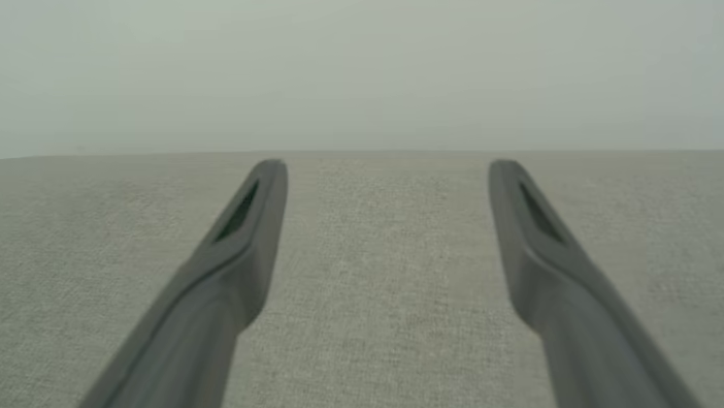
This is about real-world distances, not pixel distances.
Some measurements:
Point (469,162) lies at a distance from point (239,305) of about 38.2cm.
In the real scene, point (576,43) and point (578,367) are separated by 55.7cm, point to point.
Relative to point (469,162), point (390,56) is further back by 15.6cm.
